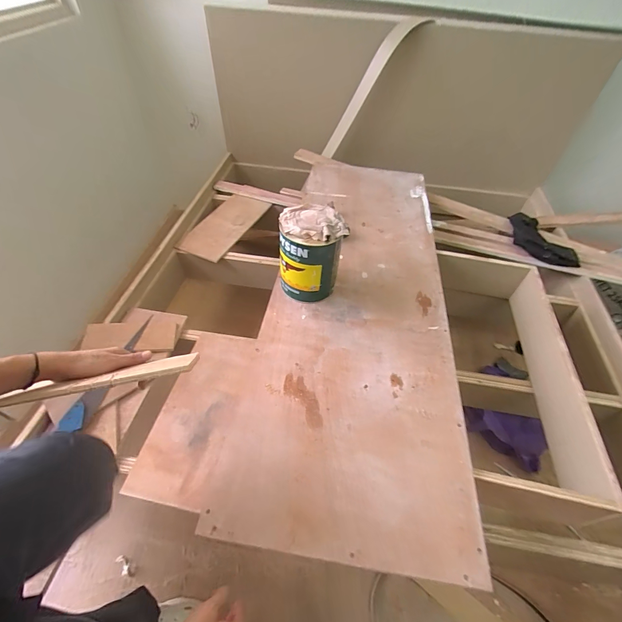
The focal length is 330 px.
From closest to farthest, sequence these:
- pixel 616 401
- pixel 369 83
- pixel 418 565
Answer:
pixel 418 565, pixel 616 401, pixel 369 83

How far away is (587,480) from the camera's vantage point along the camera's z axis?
2.316ft

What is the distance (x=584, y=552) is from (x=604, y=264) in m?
1.040

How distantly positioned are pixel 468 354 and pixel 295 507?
1.183 meters

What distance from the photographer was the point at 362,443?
0.675 metres

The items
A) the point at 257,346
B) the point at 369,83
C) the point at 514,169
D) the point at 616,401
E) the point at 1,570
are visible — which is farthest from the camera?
the point at 514,169

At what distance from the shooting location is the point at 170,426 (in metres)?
0.860

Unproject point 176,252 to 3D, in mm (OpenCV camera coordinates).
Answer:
(-539, -232, 1319)

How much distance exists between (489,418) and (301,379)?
83.5cm

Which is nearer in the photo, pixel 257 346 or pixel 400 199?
pixel 257 346

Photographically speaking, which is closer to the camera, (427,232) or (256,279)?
(427,232)

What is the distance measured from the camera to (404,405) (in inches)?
29.22

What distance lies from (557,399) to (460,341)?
2.222 ft

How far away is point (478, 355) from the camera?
4.963 feet

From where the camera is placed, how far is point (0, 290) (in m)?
1.800

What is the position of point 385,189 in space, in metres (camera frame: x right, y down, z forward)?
(0.312, -0.506, 1.379)

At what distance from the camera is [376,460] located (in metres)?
0.652

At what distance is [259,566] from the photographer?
1.042 meters

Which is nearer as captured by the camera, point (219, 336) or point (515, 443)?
point (219, 336)

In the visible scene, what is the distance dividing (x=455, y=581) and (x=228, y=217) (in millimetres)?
1409

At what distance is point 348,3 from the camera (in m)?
1.171

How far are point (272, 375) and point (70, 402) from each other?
0.548 meters

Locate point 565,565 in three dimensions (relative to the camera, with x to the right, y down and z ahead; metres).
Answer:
(0.780, 0.778, 1.012)
